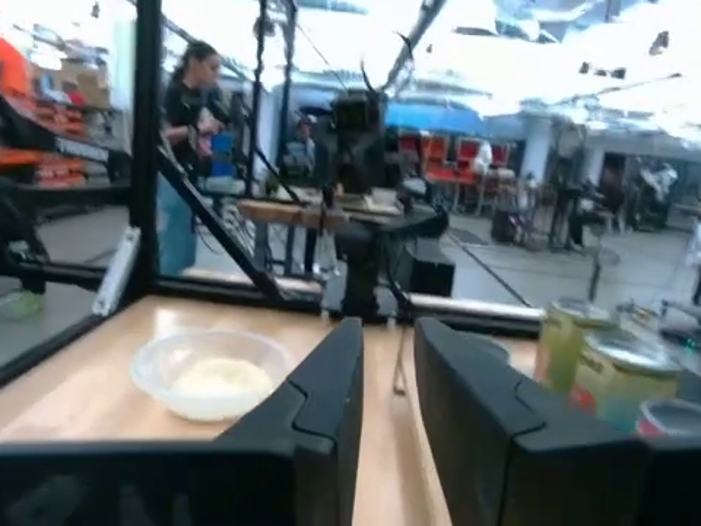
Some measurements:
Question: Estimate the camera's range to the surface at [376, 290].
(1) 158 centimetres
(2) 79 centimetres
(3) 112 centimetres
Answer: 2

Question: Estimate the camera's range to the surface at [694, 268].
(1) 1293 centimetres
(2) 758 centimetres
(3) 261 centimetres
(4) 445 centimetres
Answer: 4

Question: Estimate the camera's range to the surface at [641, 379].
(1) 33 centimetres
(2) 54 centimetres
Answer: 1

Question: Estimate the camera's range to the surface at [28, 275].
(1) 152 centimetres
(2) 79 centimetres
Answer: 2

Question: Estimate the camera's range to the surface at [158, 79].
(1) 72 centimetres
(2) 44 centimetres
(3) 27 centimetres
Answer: 1

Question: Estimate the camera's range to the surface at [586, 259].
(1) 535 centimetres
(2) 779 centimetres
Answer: 1

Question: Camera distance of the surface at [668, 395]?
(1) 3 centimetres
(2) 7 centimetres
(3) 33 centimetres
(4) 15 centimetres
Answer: 3

